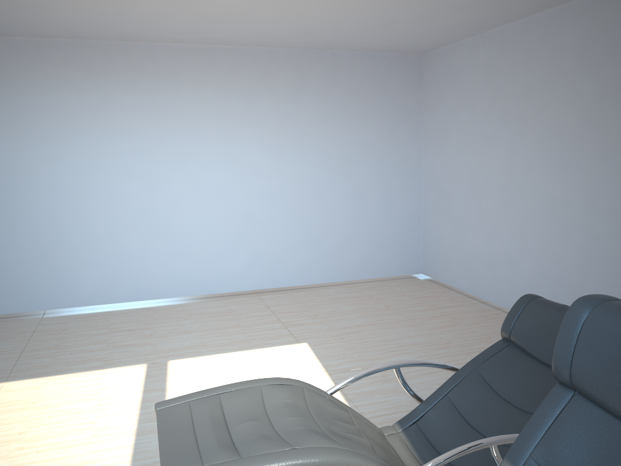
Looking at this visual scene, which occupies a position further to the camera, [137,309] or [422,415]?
[137,309]

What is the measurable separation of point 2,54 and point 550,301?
221 inches

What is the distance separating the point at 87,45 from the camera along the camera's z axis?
5717 mm

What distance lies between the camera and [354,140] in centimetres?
679

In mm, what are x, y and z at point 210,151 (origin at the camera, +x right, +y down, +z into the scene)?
(-1161, -950, 6261)

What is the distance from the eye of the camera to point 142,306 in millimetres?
6159

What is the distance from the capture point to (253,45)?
620 centimetres

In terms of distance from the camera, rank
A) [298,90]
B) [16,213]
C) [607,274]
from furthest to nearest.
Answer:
[298,90], [16,213], [607,274]

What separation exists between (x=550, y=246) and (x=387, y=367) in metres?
3.04

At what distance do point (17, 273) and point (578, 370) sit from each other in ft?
19.0

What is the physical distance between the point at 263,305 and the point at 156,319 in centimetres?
118

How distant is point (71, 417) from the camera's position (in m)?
3.57

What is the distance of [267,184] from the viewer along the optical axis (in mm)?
6523

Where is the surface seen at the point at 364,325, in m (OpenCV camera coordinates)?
(0.54, 0.92, 5.34)

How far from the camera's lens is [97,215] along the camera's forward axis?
598 centimetres

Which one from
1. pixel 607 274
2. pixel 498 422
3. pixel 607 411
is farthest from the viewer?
pixel 607 274

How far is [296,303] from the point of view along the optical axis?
616 cm

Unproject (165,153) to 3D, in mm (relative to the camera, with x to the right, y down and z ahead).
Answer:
(-1650, -899, 6109)

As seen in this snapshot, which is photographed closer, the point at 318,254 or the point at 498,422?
the point at 498,422

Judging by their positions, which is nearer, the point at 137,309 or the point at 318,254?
the point at 137,309

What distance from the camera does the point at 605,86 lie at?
4311mm

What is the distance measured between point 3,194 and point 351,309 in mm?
3890

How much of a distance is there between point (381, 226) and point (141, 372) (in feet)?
12.5
